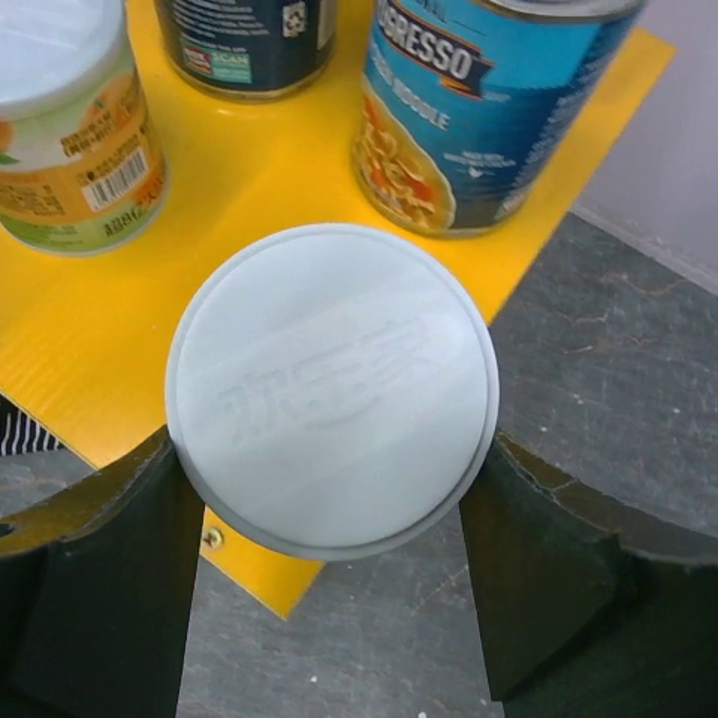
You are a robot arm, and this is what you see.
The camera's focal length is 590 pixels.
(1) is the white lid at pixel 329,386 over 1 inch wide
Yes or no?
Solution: Yes.
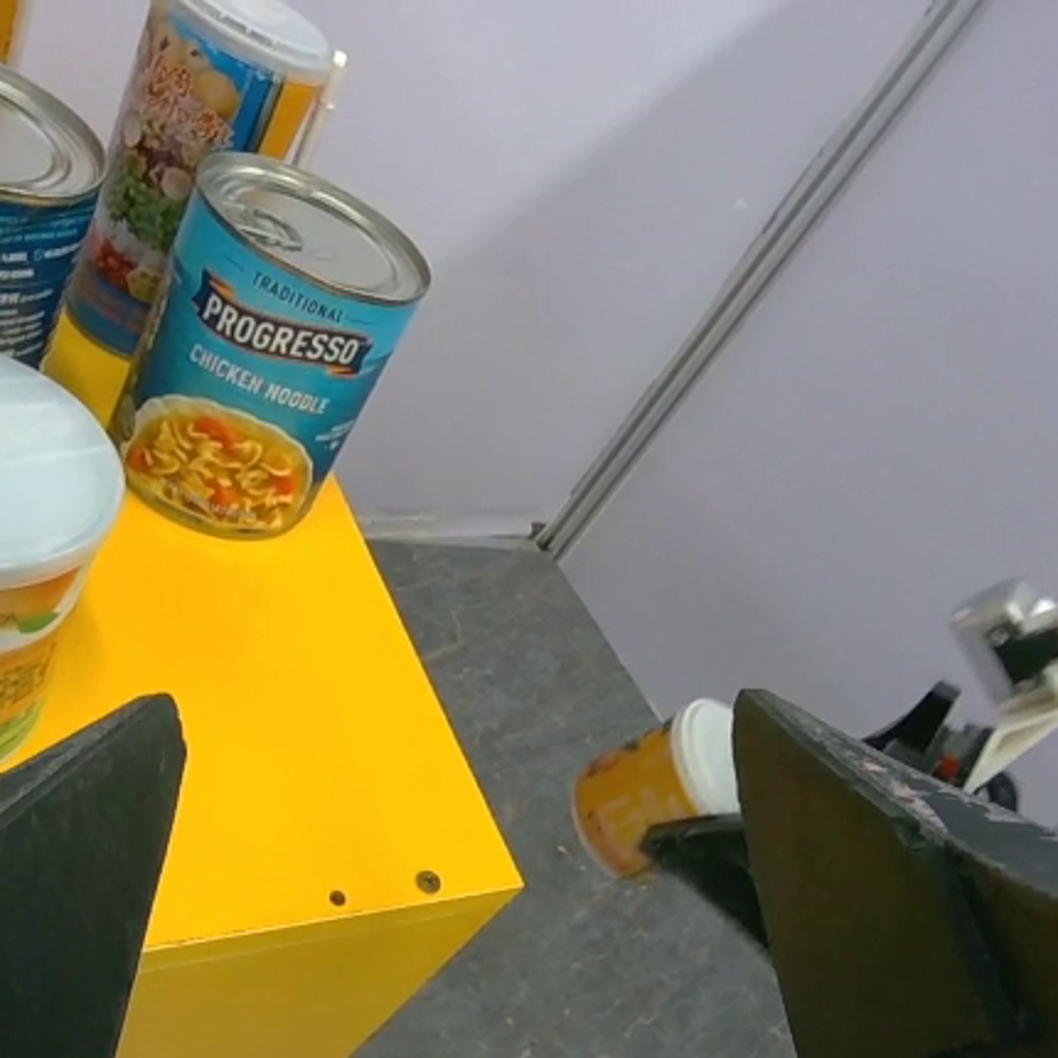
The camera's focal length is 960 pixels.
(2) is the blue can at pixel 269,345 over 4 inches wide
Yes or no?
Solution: No.
